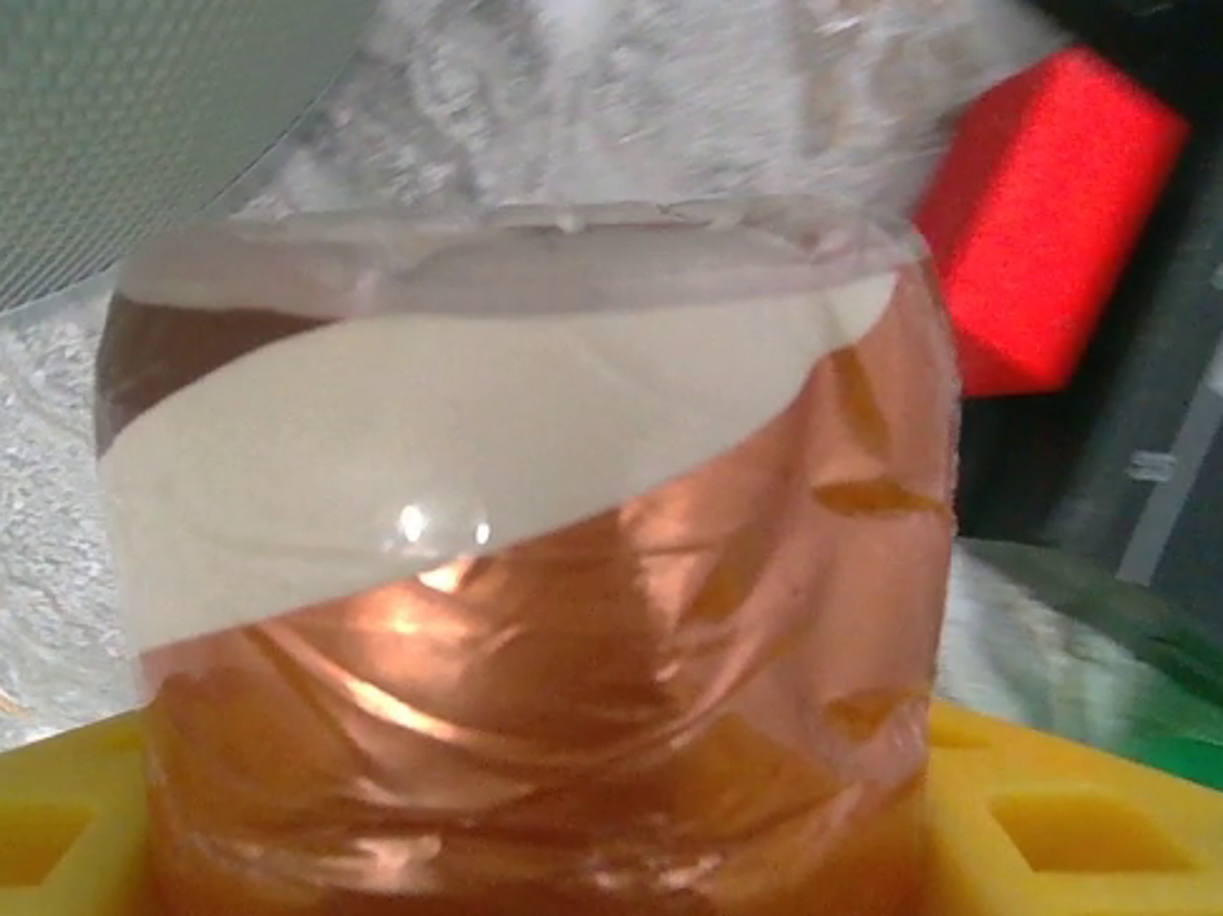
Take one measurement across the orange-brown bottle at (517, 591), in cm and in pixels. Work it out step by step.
Physical span ~ 5.6 cm
Edges: (127, 591), (942, 591)
Span in pixels = 942 - 127 = 815 px
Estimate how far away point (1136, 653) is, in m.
0.205
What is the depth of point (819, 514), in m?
0.064
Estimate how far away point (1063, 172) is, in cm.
18.1
